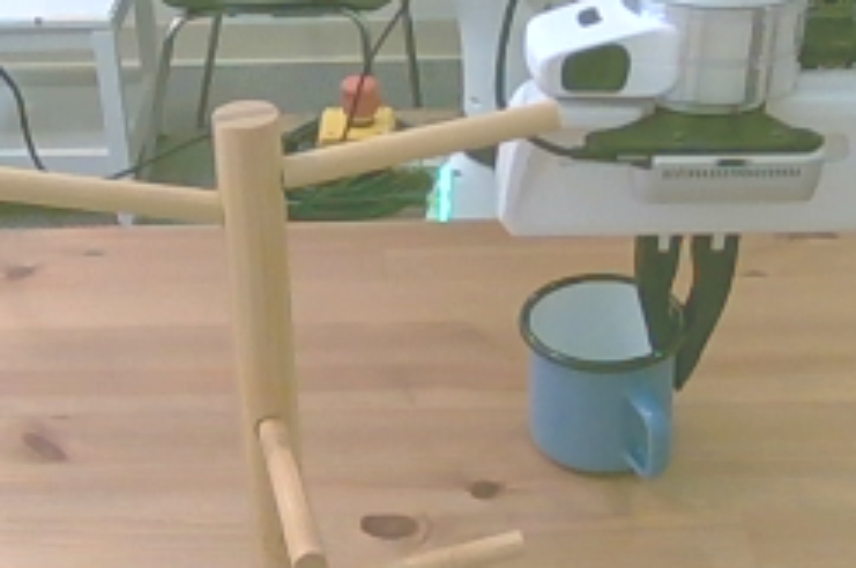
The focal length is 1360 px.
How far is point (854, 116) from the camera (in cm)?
65.4
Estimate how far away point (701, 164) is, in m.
0.669
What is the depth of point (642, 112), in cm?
64.9
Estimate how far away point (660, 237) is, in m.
0.697
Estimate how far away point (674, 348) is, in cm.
72.9
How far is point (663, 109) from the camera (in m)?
0.655
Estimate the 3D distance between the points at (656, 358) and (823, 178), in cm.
12.8
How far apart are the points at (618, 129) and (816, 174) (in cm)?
10.2
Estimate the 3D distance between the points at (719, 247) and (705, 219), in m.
0.023
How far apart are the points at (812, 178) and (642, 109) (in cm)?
9.7
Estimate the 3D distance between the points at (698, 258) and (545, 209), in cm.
8.7
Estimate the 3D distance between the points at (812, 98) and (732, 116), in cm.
4.2
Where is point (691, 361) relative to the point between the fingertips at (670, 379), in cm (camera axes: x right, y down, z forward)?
0.7, -1.0, -1.8
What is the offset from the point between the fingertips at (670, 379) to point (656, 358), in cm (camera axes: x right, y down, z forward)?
-1.2, -1.2, -1.9
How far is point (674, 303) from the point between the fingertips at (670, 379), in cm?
5.5
